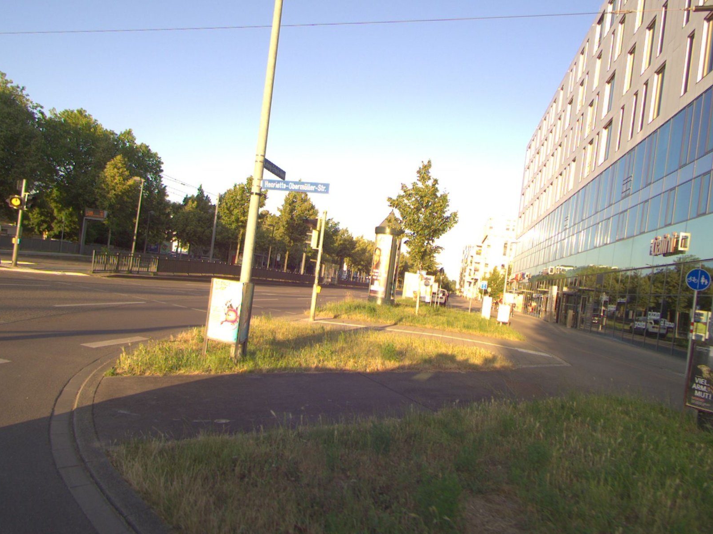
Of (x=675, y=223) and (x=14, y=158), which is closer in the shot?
(x=675, y=223)

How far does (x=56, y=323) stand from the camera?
7.22 meters

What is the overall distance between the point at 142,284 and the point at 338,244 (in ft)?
146

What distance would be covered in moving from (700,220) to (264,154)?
18.5 meters

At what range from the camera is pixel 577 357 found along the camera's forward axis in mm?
12748

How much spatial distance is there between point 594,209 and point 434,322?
22102 millimetres

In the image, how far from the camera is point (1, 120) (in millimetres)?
36924

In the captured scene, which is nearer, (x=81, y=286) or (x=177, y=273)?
(x=81, y=286)

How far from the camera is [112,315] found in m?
8.90

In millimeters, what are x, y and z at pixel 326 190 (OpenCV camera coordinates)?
(-444, -1085, 6489)

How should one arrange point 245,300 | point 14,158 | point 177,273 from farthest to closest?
point 14,158 → point 177,273 → point 245,300

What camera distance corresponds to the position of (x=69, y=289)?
11.5 m

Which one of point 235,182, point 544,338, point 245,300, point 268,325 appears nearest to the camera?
point 245,300

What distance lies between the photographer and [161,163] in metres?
59.5

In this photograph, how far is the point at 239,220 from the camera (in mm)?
32747

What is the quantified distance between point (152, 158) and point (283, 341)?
2364 inches

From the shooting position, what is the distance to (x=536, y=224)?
54641mm

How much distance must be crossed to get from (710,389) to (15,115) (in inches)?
1925

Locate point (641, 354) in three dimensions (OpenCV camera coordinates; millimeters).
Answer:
(10814, 3232, 16900)

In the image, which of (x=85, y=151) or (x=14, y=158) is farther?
(x=85, y=151)

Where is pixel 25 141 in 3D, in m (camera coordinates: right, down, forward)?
(-30.70, -11.21, 40.44)

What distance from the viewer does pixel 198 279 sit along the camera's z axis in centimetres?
2545

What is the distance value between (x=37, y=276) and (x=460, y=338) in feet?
42.3
